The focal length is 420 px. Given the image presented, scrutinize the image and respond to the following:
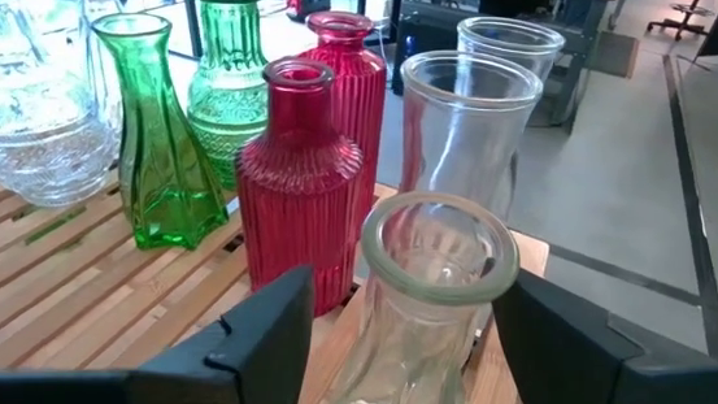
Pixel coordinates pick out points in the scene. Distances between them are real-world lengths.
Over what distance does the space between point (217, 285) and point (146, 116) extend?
100 mm

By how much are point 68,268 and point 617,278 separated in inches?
77.87

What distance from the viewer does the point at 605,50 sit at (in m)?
4.40

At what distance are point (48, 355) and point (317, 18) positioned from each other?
21.3 cm

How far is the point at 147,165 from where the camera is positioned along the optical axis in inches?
9.40

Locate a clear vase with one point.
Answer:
(434, 287)

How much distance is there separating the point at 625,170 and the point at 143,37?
2.82 meters

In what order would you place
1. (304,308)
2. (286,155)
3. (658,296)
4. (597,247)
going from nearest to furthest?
1. (304,308)
2. (286,155)
3. (658,296)
4. (597,247)

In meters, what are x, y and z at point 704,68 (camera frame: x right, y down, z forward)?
(3.441, -1.334, 4.135)

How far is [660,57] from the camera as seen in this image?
4.33 metres

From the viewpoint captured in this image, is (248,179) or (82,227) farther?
(82,227)

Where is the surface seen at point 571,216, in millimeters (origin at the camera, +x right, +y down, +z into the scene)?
(1058, 71, 2069)

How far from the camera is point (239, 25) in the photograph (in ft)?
0.82

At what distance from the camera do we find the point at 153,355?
8.10 inches

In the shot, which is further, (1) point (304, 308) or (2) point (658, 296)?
(2) point (658, 296)

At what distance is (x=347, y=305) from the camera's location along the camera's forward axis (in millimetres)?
236

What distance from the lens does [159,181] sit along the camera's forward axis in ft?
0.80

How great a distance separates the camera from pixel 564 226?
1999mm
